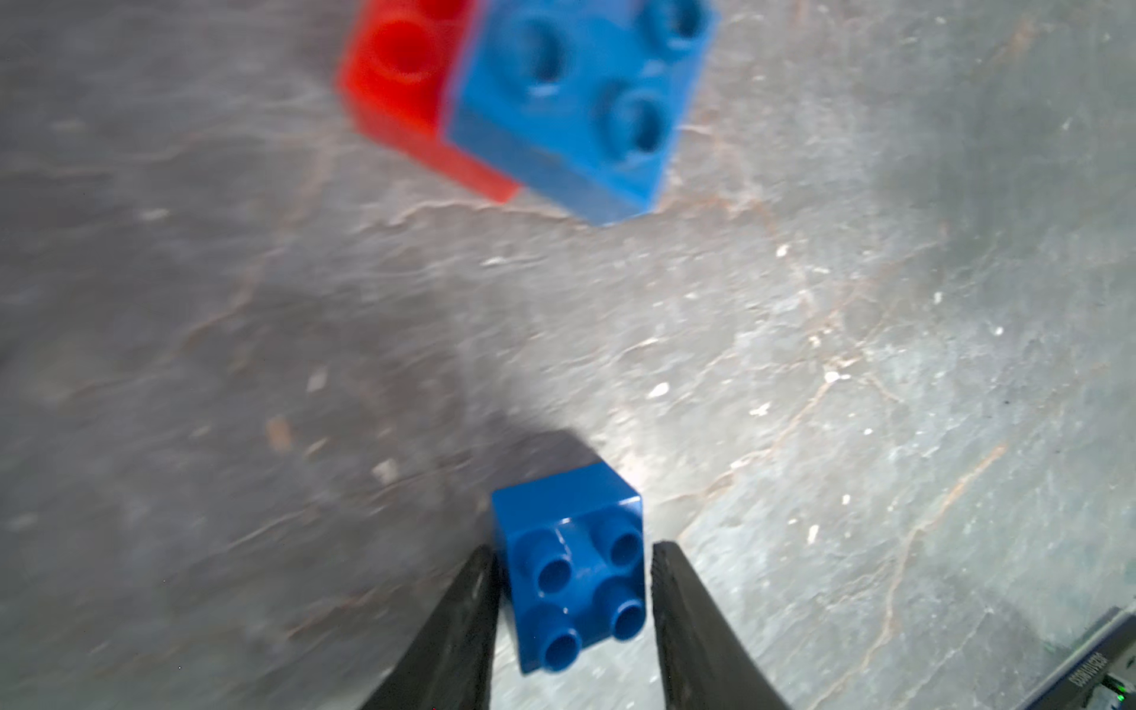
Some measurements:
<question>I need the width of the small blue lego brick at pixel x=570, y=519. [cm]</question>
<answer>The small blue lego brick at pixel x=570, y=519: about 3.0 centimetres.</answer>
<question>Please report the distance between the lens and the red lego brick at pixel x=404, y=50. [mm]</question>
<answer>Around 61 millimetres.</answer>
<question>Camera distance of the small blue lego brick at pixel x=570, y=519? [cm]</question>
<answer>I'd estimate 8.5 centimetres.</answer>
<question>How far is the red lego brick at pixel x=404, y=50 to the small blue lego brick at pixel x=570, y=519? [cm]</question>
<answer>My estimate is 8.5 centimetres.</answer>
